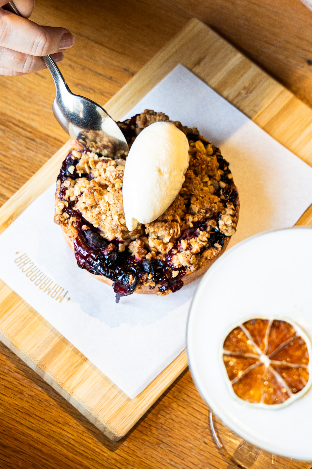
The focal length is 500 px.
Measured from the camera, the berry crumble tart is 29.7 cm away.
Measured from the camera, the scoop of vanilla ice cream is 28.1 cm away.
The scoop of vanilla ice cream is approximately 3.4 cm in width.
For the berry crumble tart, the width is 11.0 cm.
